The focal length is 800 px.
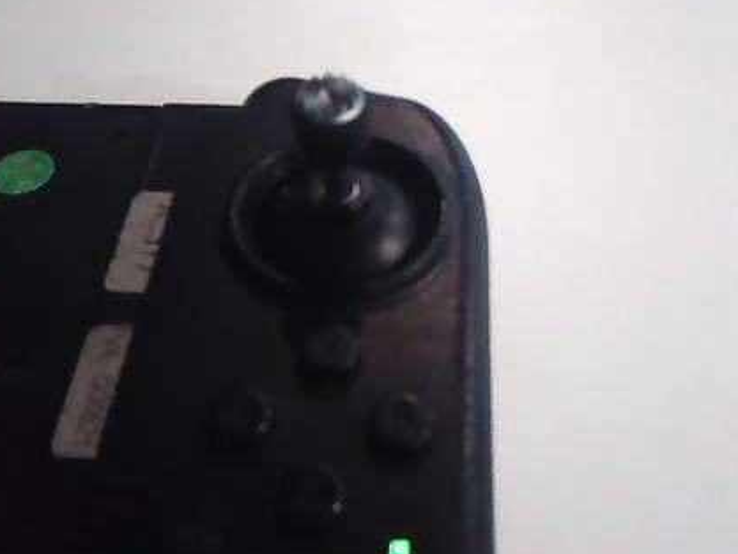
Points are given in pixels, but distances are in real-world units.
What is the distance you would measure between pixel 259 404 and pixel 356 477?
14mm

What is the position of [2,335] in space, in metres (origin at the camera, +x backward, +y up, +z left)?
(-0.114, -0.008, 0.051)

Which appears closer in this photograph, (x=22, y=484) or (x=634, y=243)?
(x=22, y=484)

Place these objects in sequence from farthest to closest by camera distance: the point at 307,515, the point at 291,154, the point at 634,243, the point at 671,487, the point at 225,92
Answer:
1. the point at 225,92
2. the point at 634,243
3. the point at 671,487
4. the point at 291,154
5. the point at 307,515

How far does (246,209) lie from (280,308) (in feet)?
0.05

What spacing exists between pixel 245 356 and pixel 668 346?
86 mm

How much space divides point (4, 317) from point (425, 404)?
2.53 inches

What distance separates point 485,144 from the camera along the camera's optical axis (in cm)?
17.5

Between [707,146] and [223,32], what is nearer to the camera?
[707,146]

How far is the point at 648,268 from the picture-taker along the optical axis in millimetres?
156

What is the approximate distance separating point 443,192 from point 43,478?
0.207 feet

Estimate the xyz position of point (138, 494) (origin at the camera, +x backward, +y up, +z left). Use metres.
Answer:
(-0.089, -0.024, 0.025)

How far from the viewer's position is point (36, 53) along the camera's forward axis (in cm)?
19.3

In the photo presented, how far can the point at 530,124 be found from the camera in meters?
0.18

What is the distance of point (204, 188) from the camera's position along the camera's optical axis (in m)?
0.11

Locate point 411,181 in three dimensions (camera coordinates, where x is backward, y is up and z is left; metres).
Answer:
(-0.111, 0.013, -0.006)

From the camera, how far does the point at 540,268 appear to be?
0.515 ft

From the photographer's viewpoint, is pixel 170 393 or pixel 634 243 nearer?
pixel 170 393

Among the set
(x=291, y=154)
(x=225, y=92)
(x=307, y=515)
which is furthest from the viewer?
(x=225, y=92)

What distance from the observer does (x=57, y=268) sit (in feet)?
0.40

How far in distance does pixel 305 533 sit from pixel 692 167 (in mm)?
126

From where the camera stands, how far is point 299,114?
9.4cm

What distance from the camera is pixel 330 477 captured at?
0.09 m
